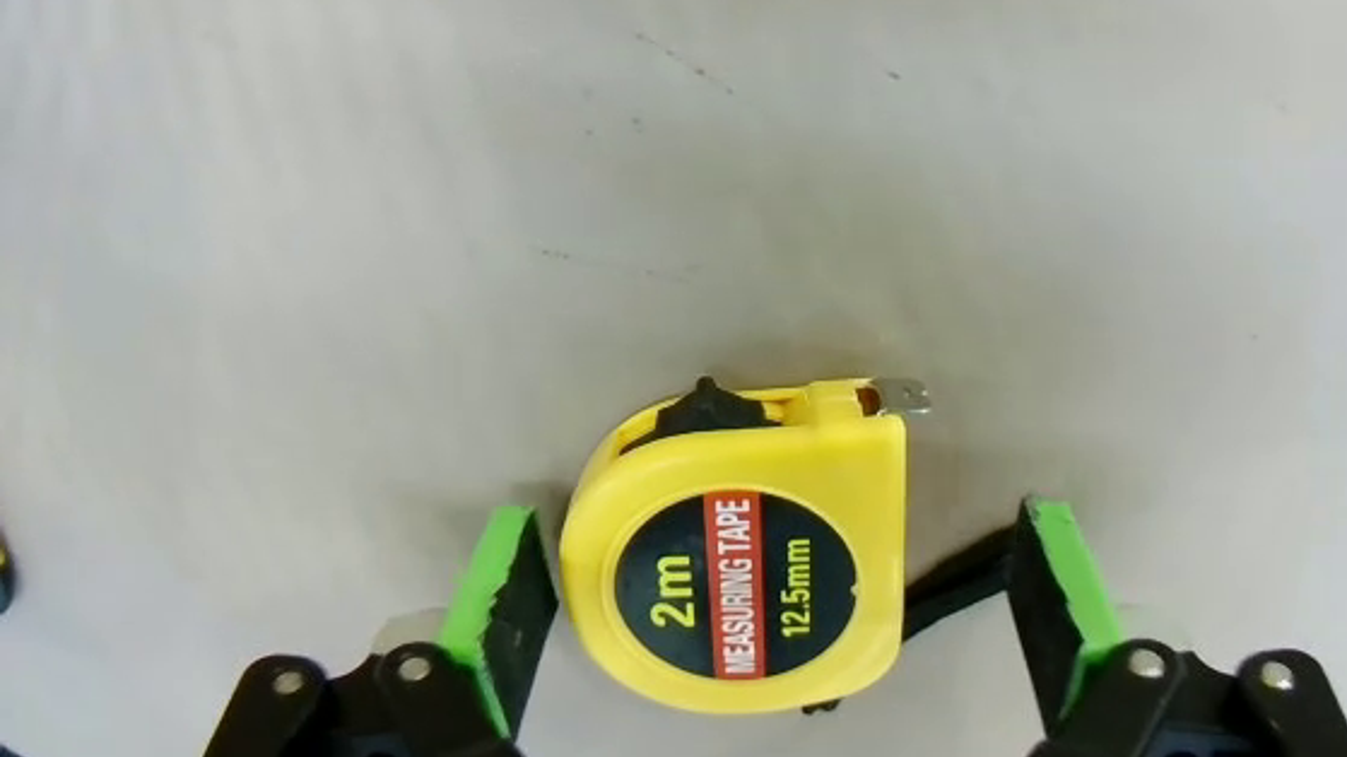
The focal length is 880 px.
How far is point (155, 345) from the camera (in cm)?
14.1
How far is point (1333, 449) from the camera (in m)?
0.16
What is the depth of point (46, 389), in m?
0.14
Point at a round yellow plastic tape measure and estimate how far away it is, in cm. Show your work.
Location: (738, 567)
Edge pixels: (562, 546), (902, 546)
Size in the image = 902 - 562 = 340 px
Physical size ≈ 5.4 cm
Distance = focal length · physical size / size in the image = 880 · 5.4 / 340 = 14.0 cm
